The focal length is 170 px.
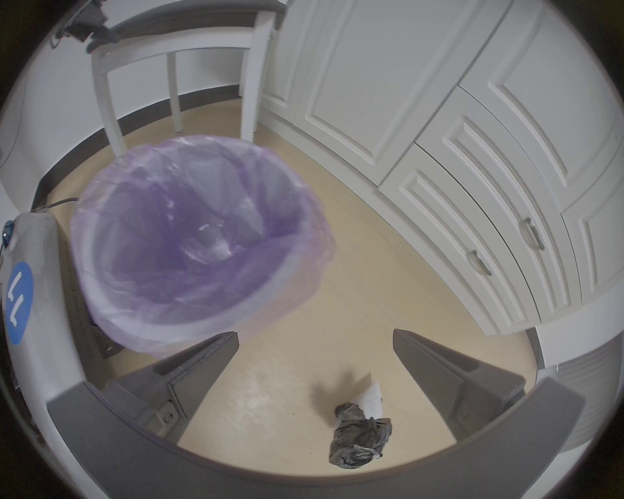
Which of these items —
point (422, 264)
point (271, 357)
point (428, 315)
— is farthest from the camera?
point (422, 264)

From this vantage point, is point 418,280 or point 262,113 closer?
point 418,280

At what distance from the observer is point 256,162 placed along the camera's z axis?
17.9cm

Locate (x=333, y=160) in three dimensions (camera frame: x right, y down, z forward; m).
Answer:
(0.077, -0.308, 0.538)

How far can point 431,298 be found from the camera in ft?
1.486

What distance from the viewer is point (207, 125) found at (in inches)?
21.34

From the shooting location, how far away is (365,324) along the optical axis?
0.361 meters

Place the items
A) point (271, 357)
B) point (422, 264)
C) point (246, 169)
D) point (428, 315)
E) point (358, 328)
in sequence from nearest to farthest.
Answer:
point (246, 169)
point (271, 357)
point (358, 328)
point (428, 315)
point (422, 264)

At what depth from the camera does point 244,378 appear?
0.807 ft

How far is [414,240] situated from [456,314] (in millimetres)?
314

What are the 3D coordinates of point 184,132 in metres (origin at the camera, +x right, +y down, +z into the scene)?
(-0.516, -0.476, 0.488)

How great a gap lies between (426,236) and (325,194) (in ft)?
1.149

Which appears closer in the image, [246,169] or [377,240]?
[246,169]

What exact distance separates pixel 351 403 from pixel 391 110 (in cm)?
67.8

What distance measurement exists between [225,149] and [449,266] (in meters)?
0.646

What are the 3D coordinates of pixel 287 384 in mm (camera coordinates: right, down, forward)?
(-45, 251, 261)

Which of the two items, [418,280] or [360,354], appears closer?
[360,354]

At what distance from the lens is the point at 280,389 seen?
253 millimetres

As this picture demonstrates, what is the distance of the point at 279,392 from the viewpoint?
250 mm

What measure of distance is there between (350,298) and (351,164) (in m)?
0.408

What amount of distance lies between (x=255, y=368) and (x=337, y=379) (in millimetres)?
164

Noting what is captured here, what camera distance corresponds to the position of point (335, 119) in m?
0.434

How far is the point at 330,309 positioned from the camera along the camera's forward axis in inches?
14.10
